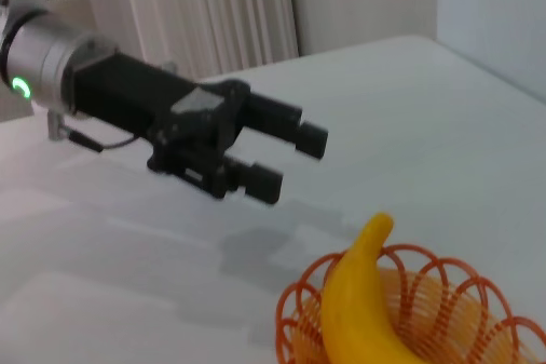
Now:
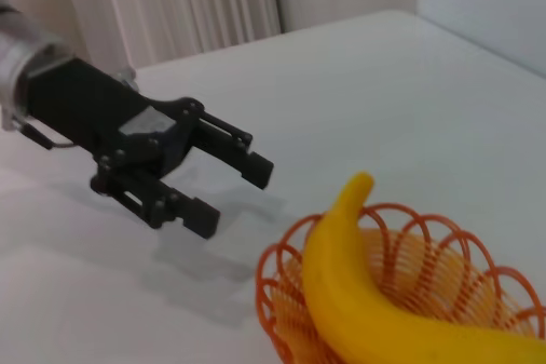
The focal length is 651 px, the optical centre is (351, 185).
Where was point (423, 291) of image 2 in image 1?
[439, 334]
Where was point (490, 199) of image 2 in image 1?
[507, 239]
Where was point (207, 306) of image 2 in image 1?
[225, 339]
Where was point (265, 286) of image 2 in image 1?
[285, 327]
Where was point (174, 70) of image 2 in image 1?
hidden
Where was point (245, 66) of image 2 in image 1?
[265, 89]
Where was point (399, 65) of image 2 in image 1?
[418, 94]
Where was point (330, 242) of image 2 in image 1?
[350, 285]
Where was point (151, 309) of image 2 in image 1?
[169, 340]
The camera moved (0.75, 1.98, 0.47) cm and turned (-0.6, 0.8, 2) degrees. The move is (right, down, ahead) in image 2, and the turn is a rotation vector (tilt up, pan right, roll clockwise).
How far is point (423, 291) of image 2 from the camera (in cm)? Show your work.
In image 1: (439, 334)
Lens distortion: small
Corrected for the turn = (439, 334) rotated by (0.6, -0.8, -2) degrees = (435, 324)
Shift in y = 324 - 291 = 33 px
Pixels from centre = 324 - 185 = 139 px
Depth = (focal length · move down - pixels from centre · move ahead) / shift = (651 · 1.98 - 139 · 0.47) / 33 = (1288.98 - 65.33) / 33 = 1223.65 / 33 = 37.1 cm
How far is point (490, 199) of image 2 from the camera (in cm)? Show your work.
In image 1: (507, 239)
Lens distortion: small
Corrected for the turn = (507, 239) rotated by (0.6, -0.8, -2) degrees = (499, 227)
Shift in y = 227 - 199 = 28 px
Pixels from centre = 227 - 185 = 42 px
Depth = (focal length · move down - pixels from centre · move ahead) / shift = (651 · 1.98 - 42 · 0.47) / 28 = (1288.98 - 19.74) / 28 = 1269.24 / 28 = 45.3 cm
